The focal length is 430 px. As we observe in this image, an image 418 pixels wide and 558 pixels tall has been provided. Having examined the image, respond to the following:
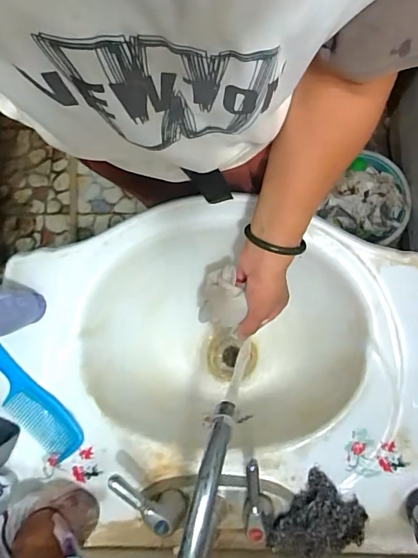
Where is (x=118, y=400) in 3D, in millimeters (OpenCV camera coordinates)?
(-124, 159, 712)

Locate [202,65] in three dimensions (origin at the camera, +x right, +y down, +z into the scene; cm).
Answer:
(-0.3, -11.9, 21.8)

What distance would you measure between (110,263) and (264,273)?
0.263m

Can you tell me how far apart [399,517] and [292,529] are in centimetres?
13.1

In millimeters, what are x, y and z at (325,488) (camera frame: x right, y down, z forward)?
(145, 233, 568)

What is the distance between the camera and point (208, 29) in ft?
0.630

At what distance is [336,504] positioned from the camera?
56.0cm

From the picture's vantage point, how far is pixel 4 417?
635 millimetres

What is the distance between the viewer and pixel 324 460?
0.582 m

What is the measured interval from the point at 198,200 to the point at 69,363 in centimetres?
27.4

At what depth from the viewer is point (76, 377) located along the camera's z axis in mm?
639

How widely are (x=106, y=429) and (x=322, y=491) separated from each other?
0.274m

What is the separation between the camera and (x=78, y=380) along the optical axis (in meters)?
0.637

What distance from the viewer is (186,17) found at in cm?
18.9

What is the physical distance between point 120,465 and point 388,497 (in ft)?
1.077

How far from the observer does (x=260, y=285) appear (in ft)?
1.598

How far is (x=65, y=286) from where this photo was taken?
2.125 ft

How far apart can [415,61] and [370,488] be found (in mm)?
499
